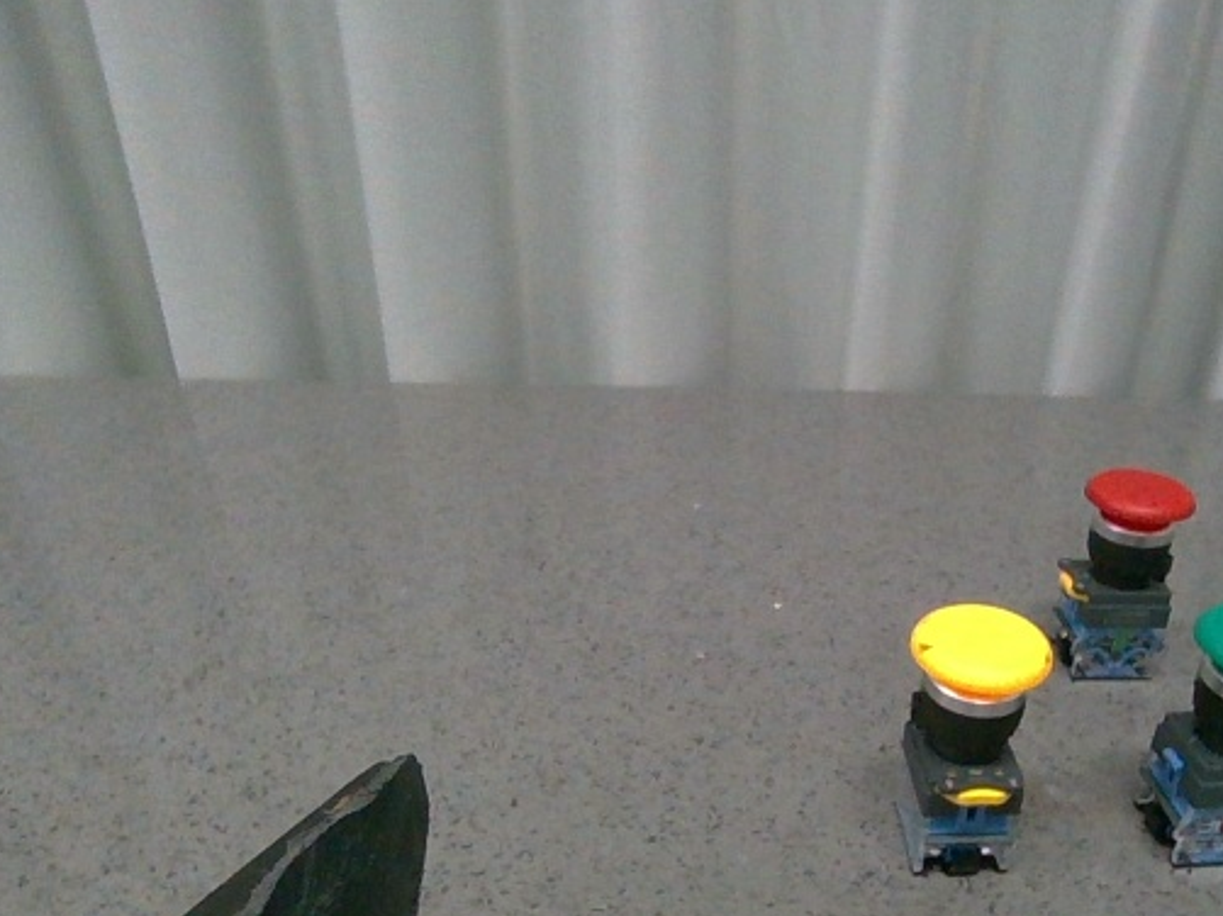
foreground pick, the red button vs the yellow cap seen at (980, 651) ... The yellow cap.
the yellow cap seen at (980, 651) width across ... 38 mm.
